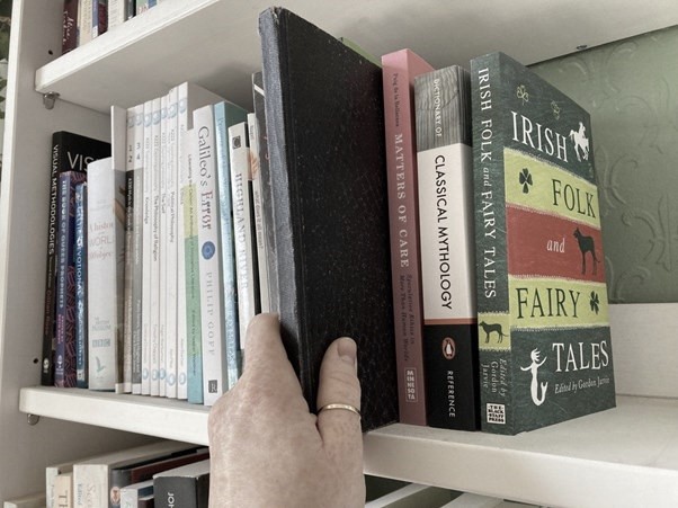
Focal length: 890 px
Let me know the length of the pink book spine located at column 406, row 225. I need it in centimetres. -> Approximately 21.9 centimetres
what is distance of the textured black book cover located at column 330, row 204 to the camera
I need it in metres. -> Approximately 0.495 metres
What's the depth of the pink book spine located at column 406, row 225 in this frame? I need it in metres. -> Approximately 0.529 metres
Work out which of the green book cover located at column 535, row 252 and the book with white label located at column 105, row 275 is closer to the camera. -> The green book cover
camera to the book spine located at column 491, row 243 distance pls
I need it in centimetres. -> Approximately 49.5 centimetres
